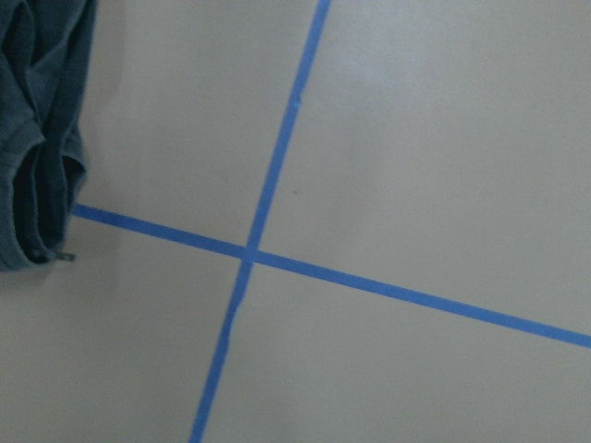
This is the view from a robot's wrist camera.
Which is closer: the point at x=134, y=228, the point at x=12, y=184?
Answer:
point at x=12, y=184
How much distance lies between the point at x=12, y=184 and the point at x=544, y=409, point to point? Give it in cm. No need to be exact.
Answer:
43
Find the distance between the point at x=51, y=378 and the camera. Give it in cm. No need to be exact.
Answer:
32
